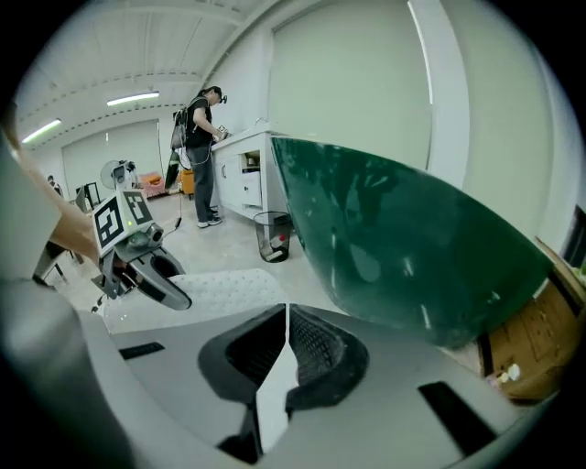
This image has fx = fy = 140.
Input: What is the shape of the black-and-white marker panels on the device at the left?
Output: Roughly square.
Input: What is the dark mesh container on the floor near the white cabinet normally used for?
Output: It is normally used for collecting rubbish.
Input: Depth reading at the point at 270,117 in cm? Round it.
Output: 134
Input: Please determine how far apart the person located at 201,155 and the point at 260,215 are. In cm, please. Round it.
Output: 100
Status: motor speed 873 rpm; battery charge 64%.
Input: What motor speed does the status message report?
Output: The reported motor speed is 873 rpm.
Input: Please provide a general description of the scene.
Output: The photo shows a bright indoor room with pale walls, seen through a wide-angle lens above a gripper with dark jaws. A person in dark clothing stands at a white cabinet in the background, and a large, glossy green object occupies the right side. At the left, an arm is visible beside another gripping device bearing black-and-white markers.
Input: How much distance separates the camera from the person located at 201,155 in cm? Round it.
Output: 113
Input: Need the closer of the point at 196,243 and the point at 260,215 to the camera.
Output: point at 260,215
